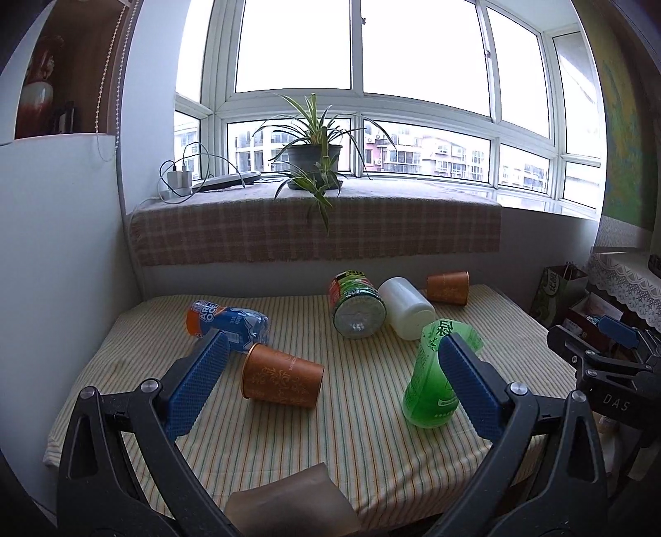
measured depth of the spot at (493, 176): 130 centimetres
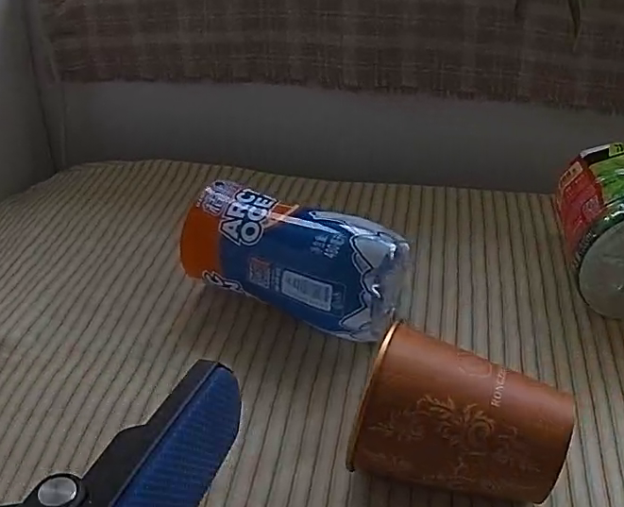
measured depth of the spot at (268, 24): 45 centimetres
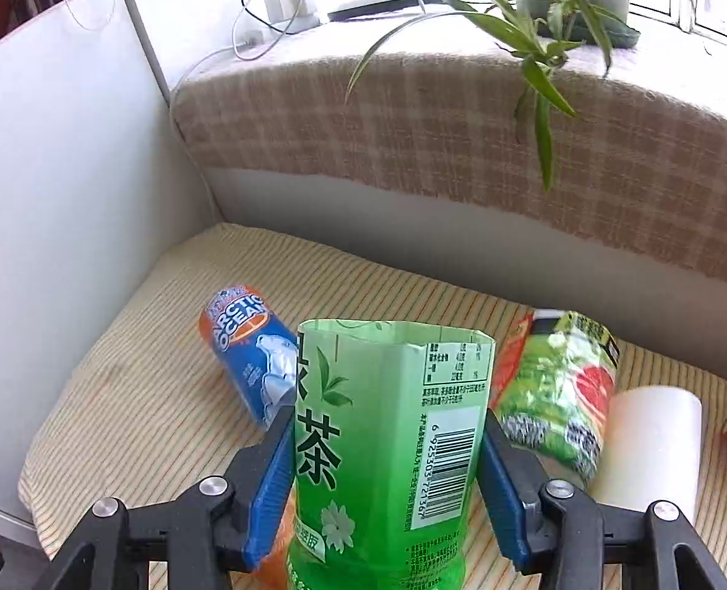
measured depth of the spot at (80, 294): 40 centimetres
